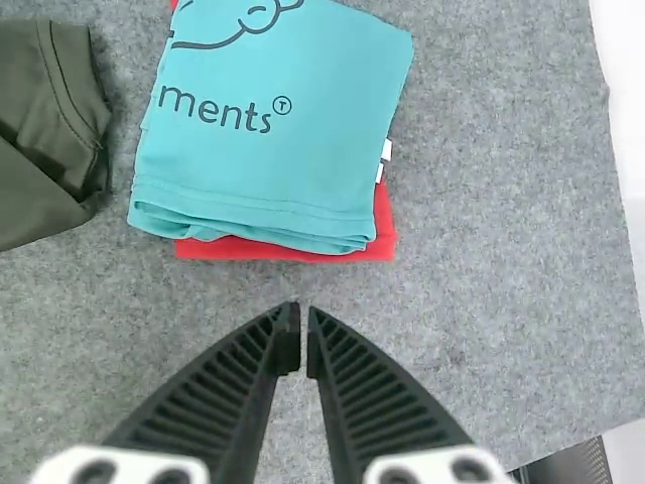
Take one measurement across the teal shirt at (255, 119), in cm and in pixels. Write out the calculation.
True size ≈ 13.7 cm
Opposite edges: (152, 99), (381, 145)
Size in pixels = √((381 - 152)² + (145 - 99)²) = 234 px
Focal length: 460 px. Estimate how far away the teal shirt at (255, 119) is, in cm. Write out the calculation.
Depth = focal length · true size / size in pixels = 460 · 13.7 / 234 = 26.9 cm
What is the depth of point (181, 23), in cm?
26.5
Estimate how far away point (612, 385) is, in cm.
40.2
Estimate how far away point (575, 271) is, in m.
0.393
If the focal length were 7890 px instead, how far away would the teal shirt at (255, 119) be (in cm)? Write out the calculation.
Depth = focal length · true size / size in pixels = 7890 · 13.7 / 234 = 461.9 cm
